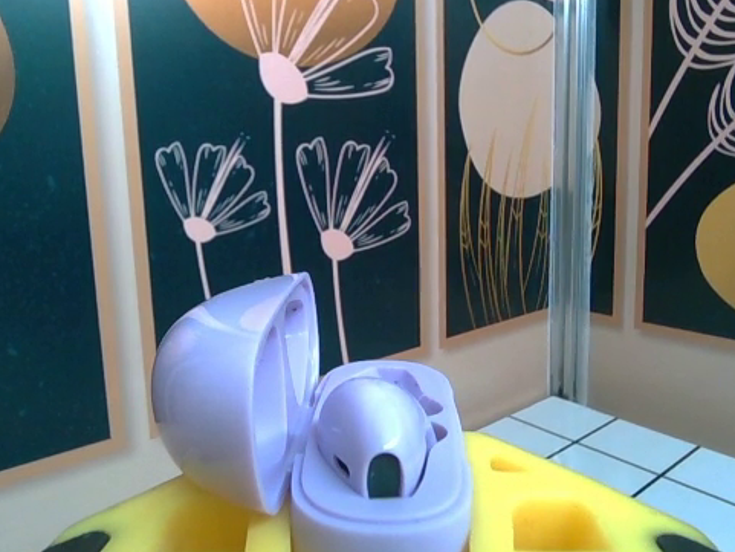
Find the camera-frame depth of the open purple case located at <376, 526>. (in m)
0.060 m

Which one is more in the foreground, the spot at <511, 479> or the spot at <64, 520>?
the spot at <511, 479>

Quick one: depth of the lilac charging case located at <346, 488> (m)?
0.066 m

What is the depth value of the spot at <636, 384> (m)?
0.818 m

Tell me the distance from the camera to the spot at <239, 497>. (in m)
0.066 m

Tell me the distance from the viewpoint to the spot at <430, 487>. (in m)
0.065 m

